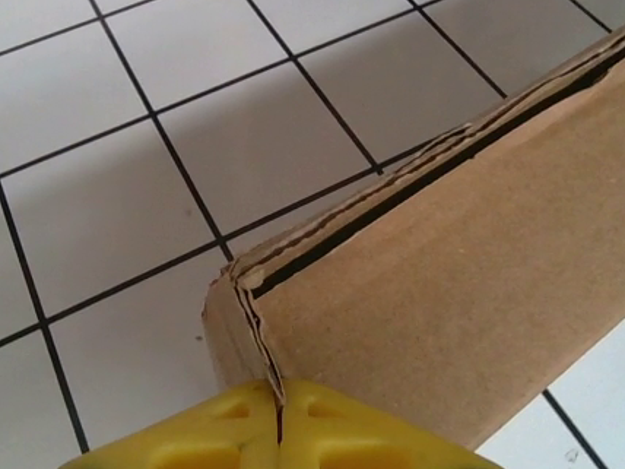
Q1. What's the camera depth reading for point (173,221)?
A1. 0.315m

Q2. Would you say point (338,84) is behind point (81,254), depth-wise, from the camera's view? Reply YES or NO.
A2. YES

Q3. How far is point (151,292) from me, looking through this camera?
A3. 0.295m

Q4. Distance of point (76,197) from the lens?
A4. 0.319m

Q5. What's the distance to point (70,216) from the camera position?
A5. 0.313m

